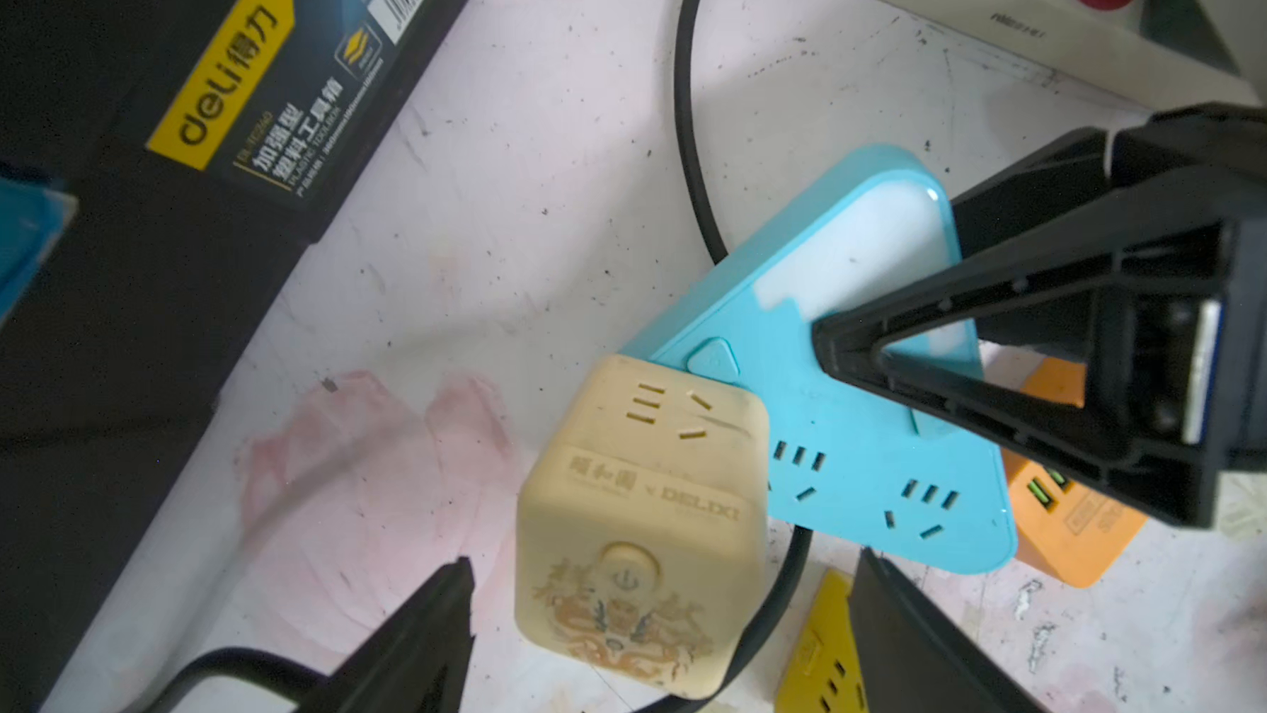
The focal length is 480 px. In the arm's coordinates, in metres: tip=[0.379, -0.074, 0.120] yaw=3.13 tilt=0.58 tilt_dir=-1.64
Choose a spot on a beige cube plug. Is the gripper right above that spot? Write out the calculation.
Beige cube plug: at (643, 521)
Where the gripper would land: (664, 579)
Error right in the image ≈ -0.004 m
Error up in the image ≈ 0.011 m
Image right, in the arm's axes = (cos(yaw), sin(yaw)) = (cos(3.13), sin(3.13)) = (-1.000, 0.012)
Image up, in the arm's axes = (-sin(yaw), cos(yaw)) = (-0.012, -1.000)
Move = error right * image right + error up * image up = -0.004 * (-1.000, 0.012) + 0.011 * (-0.012, -1.000) = (0.004, -0.011) m
Target = tip + move = (0.379, -0.074) + (0.004, -0.011) = (0.383, -0.085) m
Distance to move = sqrt(0.004^2 + (-0.011)^2) = 0.012 m
Lined up (within 0.02 m)? 0.012 < 0.02, so yes
